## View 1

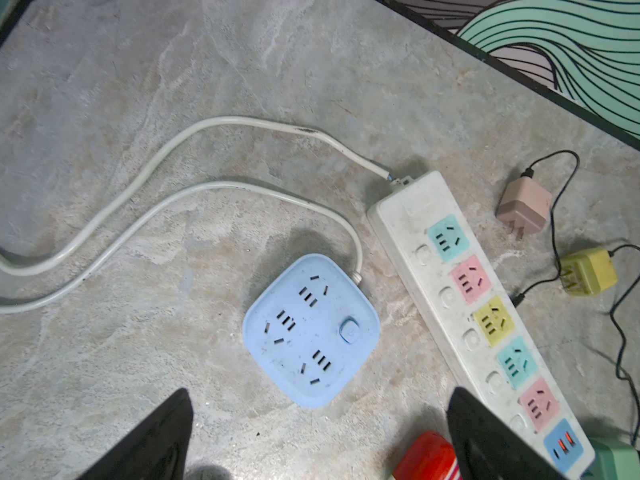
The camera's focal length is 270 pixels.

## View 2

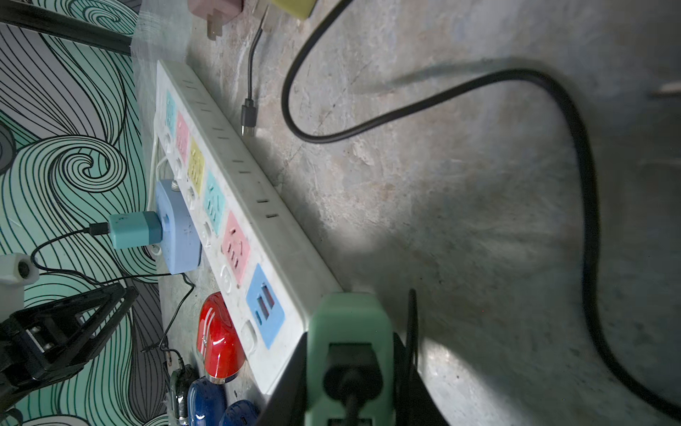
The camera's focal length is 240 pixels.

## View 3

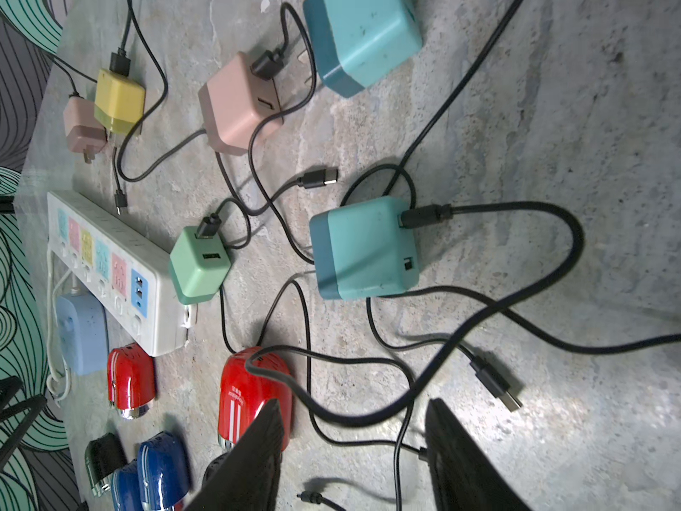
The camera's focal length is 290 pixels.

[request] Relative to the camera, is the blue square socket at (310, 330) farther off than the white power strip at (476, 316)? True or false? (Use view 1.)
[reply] false
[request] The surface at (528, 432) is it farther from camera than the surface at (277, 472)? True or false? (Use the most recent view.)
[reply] true
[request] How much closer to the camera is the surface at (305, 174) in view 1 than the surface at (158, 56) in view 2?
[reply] 8.5 cm
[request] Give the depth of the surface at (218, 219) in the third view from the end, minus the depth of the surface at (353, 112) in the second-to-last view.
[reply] 12.7 cm
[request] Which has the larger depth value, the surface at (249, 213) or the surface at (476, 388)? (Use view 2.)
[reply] the surface at (249, 213)
